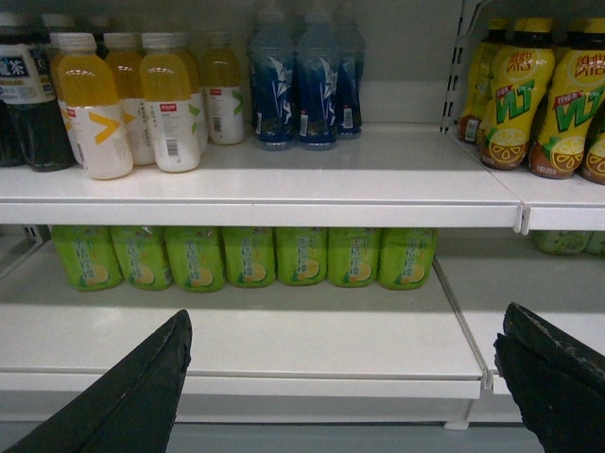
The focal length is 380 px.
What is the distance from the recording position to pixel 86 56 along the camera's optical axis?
1.570ft

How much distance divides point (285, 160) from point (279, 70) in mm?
143

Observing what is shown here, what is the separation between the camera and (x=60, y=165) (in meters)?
0.578

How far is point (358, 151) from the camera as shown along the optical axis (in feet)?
2.176

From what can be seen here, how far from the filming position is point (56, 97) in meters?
0.551

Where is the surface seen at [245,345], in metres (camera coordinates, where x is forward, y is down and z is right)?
(0.619, 0.187, -0.101)

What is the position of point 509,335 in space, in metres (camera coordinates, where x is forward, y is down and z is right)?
(0.093, 0.026, 0.051)

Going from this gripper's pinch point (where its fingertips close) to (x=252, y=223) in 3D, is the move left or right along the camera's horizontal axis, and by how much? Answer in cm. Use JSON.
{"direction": "left", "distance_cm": 7.9}

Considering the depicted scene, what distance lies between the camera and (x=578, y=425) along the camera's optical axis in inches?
2.89

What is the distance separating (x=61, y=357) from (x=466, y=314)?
2.244 ft

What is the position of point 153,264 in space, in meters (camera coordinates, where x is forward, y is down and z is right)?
(0.702, 0.061, -0.284)

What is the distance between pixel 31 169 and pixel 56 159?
0.051m

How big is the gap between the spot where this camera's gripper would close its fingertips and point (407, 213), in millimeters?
405

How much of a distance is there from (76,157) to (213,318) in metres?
0.342

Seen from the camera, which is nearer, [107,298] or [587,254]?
[107,298]

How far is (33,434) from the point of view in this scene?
0.202ft

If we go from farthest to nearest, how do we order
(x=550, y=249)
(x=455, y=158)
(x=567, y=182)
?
(x=550, y=249)
(x=455, y=158)
(x=567, y=182)

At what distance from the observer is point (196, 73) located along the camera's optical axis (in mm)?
560

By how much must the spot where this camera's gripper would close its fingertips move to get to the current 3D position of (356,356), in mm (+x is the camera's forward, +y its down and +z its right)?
(503, 177, 71)

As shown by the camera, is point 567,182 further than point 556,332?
Yes

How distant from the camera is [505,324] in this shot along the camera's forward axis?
3.76 inches

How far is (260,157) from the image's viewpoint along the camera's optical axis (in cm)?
63.0

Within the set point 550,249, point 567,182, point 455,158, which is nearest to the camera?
point 567,182

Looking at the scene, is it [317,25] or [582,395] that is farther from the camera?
[317,25]

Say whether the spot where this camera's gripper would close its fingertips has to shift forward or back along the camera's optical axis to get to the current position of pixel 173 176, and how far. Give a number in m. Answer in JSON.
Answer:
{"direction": "forward", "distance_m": 0.453}

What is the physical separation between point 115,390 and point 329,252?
0.645 meters

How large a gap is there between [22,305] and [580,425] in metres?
0.871
